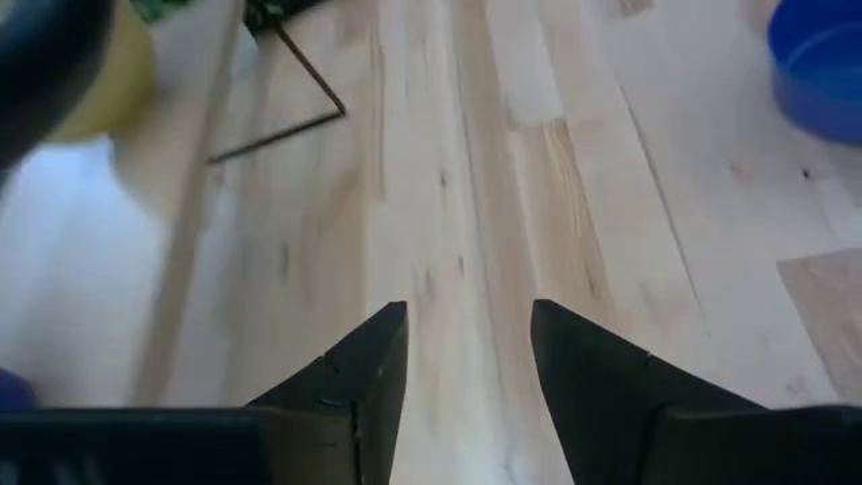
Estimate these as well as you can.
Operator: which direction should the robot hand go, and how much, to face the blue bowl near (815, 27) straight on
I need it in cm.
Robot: 22.6 cm to the right and 9.2 cm up to line up with the blue bowl near (815, 27).
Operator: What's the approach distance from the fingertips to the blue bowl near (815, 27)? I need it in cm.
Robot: Looks like 20.3 cm.
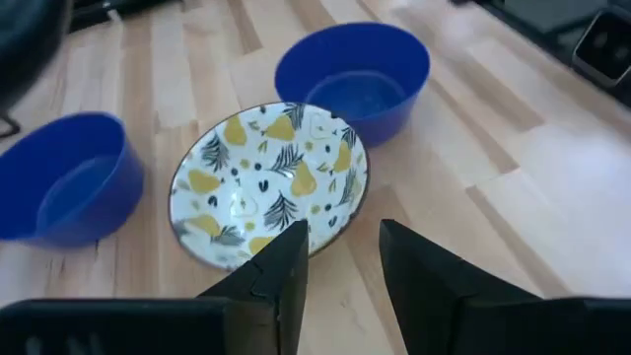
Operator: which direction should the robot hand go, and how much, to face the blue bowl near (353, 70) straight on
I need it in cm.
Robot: 2.3 cm to the right and 5.1 cm up to line up with the blue bowl near (353, 70).
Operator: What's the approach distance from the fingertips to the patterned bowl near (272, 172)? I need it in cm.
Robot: Looks like 13.5 cm.
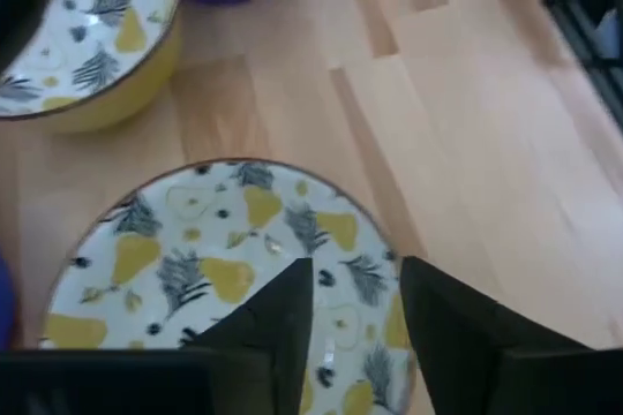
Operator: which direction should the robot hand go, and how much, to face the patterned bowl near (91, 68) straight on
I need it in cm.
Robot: 14.4 cm to the left and 6.0 cm up to line up with the patterned bowl near (91, 68).
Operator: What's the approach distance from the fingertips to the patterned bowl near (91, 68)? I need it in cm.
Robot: Looks like 12.8 cm.
